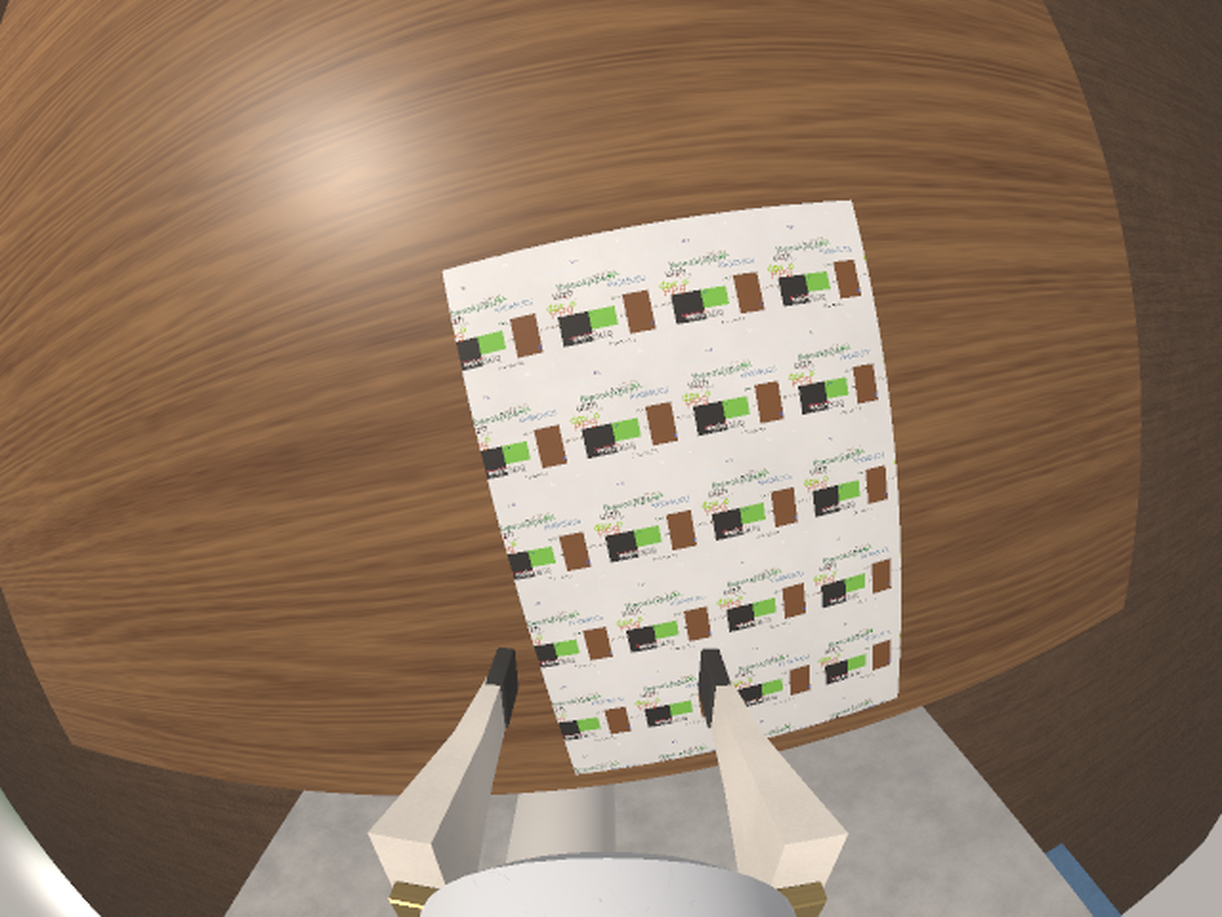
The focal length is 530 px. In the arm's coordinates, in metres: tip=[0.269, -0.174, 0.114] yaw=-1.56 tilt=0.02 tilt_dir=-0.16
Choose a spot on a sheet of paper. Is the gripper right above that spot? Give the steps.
Sheet of paper: pixel (690, 470)
Going straight down, the gripper lands at: (607, 572)
Gap right in the picture ≈ 0.041 m
Gap up in the picture ≈ 0.053 m
Picture right, in the arm's axes = (cos(yaw), sin(yaw)) = (cos(-1.56), sin(-1.56)) = (0.011, -1.000)
Picture up, in the arm's axes = (-sin(yaw), cos(yaw)) = (1.000, 0.011)
Move = gap right * picture right + gap up * picture up = 0.041 * (0.011, -1.000) + 0.053 * (1.000, 0.011) = (0.053, -0.040) m
Goal = tip + move = (0.269, -0.174) + (0.053, -0.040) = (0.322, -0.214) m
Distance to move = sqrt(0.053^2 + (-0.040)^2) = 0.066 m
Lined up (within 0.02 m)? 0.066 >= 0.02, so no
